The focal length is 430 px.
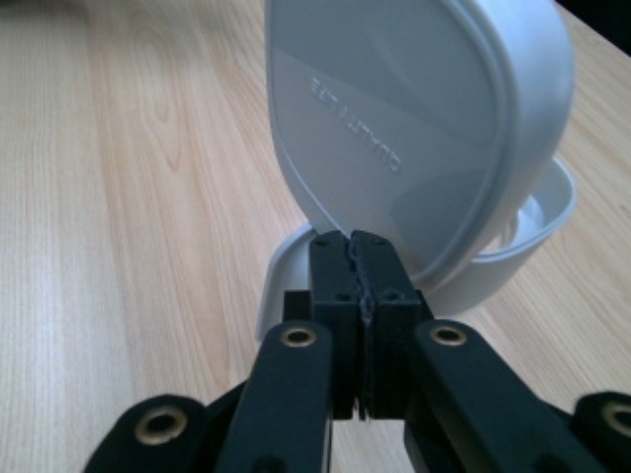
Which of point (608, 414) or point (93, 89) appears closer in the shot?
point (608, 414)

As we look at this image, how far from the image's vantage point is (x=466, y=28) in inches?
2.75

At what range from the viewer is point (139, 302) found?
217 millimetres

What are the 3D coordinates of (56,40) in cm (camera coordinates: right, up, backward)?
(-20.5, 15.5, -33.4)

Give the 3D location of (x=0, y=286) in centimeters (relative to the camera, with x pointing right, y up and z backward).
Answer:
(-15.7, -2.5, -21.1)

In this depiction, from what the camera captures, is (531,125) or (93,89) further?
(93,89)

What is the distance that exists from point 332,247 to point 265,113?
0.23 metres

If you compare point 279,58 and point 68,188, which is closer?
point 279,58

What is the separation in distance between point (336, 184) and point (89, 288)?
15.3 cm

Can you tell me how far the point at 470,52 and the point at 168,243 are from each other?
0.667 ft

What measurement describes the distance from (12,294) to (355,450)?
0.595 ft

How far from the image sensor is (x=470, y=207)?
85 millimetres

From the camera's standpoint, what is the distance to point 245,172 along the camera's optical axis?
0.918ft

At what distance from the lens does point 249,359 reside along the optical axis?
0.21 m

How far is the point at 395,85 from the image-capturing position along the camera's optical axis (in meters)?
0.09

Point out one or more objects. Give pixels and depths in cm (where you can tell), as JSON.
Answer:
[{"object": "lid", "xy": [417, 127], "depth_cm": 8.7}, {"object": "open container", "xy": [525, 241]}]

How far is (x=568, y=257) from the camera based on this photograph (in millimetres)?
274

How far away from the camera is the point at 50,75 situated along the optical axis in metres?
0.31
